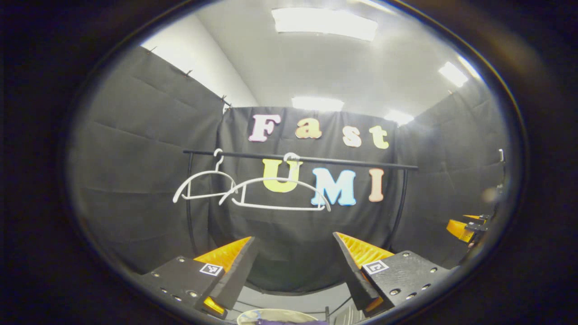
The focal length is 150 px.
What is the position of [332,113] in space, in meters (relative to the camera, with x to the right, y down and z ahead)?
(0.431, -0.576, 1.325)

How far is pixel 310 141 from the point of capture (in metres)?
1.25

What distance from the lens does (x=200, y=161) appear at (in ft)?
3.56

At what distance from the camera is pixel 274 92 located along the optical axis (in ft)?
9.44

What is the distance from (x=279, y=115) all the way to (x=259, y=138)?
34.0 centimetres

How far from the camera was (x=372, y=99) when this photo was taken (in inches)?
100.50

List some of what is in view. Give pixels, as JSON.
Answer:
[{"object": "black rail", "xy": [300, 159]}, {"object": "pale-rimmed hamper", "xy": [276, 313]}]

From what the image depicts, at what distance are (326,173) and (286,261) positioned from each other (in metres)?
0.87

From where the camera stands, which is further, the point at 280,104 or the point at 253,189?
the point at 280,104

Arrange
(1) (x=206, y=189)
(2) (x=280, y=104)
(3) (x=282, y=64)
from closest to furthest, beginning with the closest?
1. (1) (x=206, y=189)
2. (3) (x=282, y=64)
3. (2) (x=280, y=104)

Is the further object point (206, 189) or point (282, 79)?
point (282, 79)

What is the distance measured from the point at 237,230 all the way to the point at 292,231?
0.44 metres

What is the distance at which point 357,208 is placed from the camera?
3.347 ft

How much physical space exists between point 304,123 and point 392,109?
10.230ft

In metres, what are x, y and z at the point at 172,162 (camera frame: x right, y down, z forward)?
(-0.856, -0.018, 0.799)

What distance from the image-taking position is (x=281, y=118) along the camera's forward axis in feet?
4.41

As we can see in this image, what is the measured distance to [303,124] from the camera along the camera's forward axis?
4.295 feet

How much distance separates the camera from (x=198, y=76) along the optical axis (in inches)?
40.92
